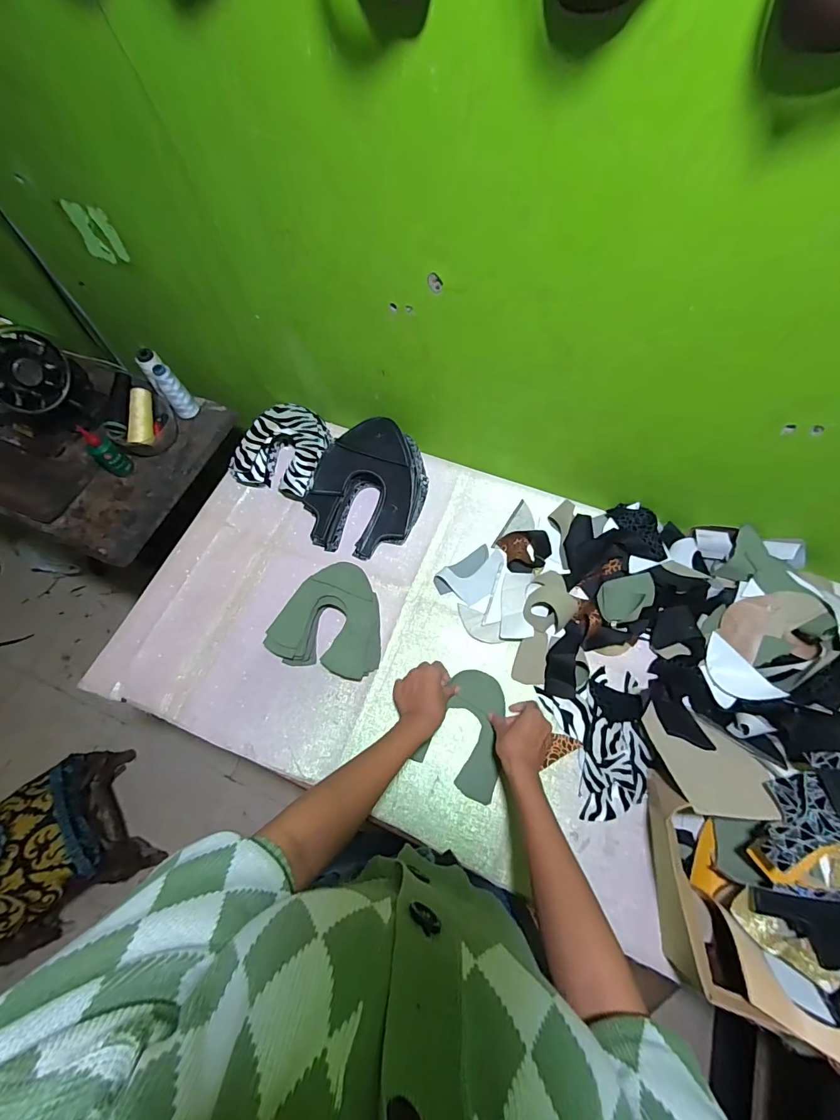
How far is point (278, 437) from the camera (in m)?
0.756
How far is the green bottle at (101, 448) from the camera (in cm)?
78.8
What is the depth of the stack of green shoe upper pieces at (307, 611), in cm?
68.3
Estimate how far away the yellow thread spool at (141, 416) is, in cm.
81.6
